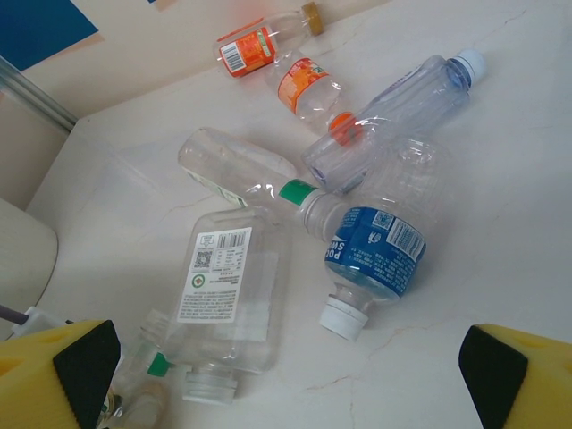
teleop check: sideways distance from claw to the orange-label bottle located at column 305, row 71 in cm?
right: 1.8

How far ahead along the tool axis is the orange-label bottle located at column 305, row 71 from the TCP in cm?
34.8

